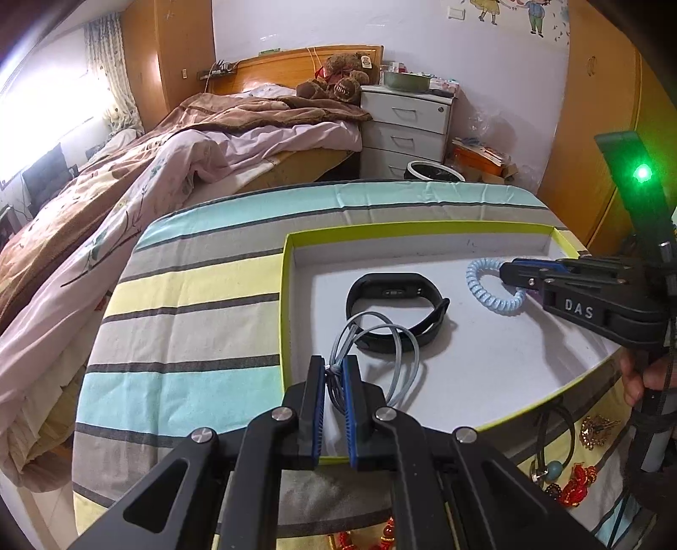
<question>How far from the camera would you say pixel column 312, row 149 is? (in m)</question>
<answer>Roughly 0.815 m from the viewpoint.</answer>
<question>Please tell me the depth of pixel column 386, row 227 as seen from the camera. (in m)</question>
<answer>0.193 m, roughly.</answer>
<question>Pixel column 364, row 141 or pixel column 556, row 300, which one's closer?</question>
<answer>Pixel column 556, row 300.</answer>
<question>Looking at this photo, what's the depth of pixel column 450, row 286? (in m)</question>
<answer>I'd estimate 0.189 m.</answer>
